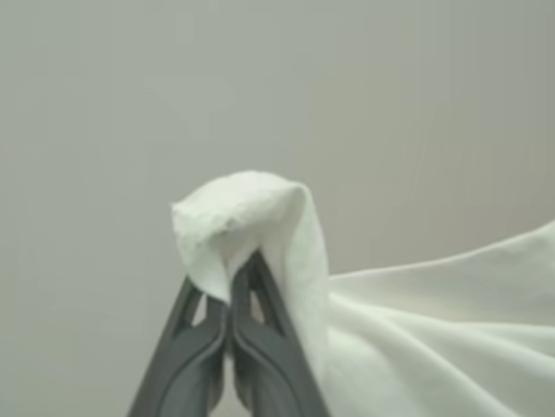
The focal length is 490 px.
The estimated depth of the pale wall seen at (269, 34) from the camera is 382 millimeters.
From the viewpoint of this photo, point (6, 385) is 425 millimeters away.
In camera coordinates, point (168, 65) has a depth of 377 millimeters.
